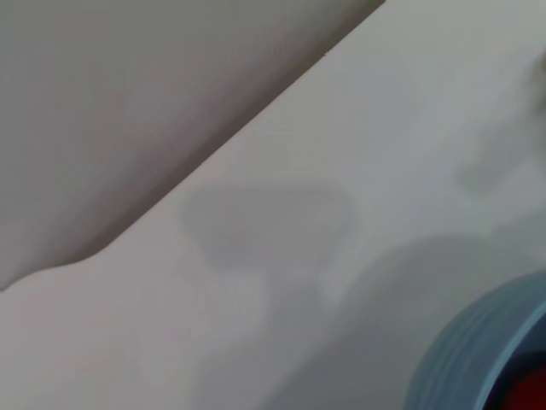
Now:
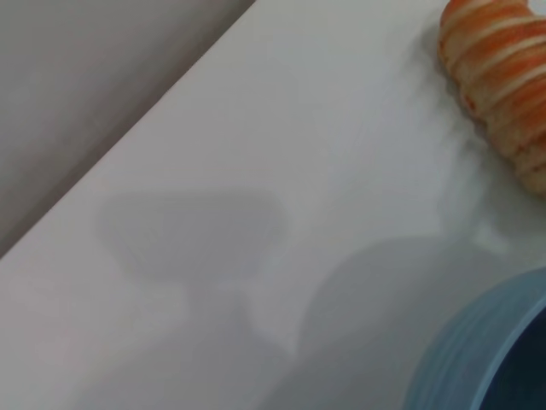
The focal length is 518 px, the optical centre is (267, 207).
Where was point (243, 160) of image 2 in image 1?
[344, 169]
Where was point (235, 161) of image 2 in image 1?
[336, 170]
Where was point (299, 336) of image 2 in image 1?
[386, 348]
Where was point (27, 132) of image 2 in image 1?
[150, 127]
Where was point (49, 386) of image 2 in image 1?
[147, 361]
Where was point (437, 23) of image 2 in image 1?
out of view
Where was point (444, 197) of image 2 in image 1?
out of view
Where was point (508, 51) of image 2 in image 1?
out of view
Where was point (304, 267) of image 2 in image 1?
[397, 281]
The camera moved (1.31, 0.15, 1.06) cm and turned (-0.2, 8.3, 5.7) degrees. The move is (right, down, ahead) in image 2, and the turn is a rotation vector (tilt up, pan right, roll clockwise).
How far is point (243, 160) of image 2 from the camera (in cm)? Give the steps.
Same point in image 1: (344, 169)
Lens distortion: small
With the camera's turn undone = (344, 169) rotated by (0.2, -8.3, -5.7) degrees = (264, 164)
Shift in x = 264 - 243 = 21 px
Pixels from centre = 264 - 267 = -3 px
Depth = (focal length * move right - pixels from centre * move ahead) / shift = (518 * 1.31 - (-3) * 1.06) / 21 = (678.58 - (-3.18)) / 21 = 681.76 / 21 = 32.5 cm
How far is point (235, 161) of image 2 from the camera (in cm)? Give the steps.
Same point in image 1: (336, 170)
Lens distortion: small
With the camera's turn undone = (336, 170) rotated by (0.2, -8.3, -5.7) degrees = (257, 166)
Shift in x = 257 - 235 = 22 px
Pixels from centre = 257 - 267 = -10 px
Depth = (focal length * move right - pixels from centre * move ahead) / shift = (518 * 1.31 - (-10) * 1.06) / 22 = (678.58 - (-10.6)) / 22 = 689.18 / 22 = 31.3 cm
